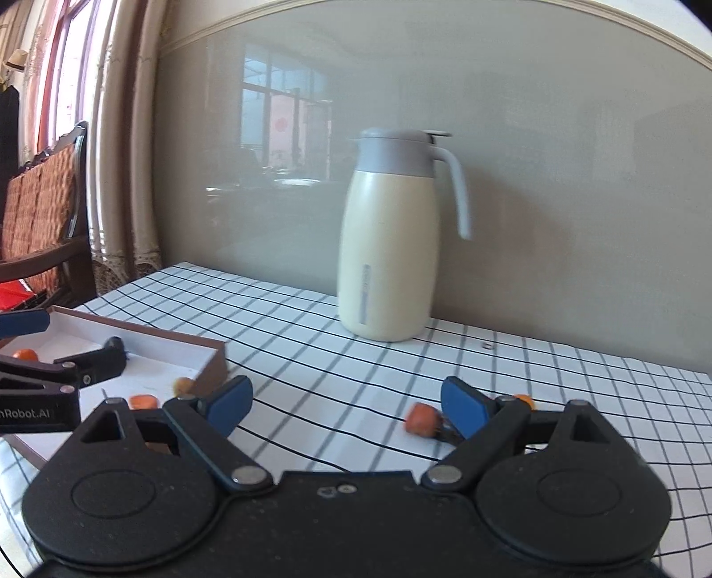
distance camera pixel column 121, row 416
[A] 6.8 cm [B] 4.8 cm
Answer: [A]
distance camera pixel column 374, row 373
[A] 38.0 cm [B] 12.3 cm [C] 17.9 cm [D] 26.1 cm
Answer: [A]
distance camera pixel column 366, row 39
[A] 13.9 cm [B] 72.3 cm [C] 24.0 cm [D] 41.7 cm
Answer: [D]
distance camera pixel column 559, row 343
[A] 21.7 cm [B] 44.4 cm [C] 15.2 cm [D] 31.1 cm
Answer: [B]
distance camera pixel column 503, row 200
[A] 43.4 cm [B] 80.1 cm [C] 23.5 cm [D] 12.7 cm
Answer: [A]
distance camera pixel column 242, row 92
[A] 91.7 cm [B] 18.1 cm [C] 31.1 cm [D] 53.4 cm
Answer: [D]
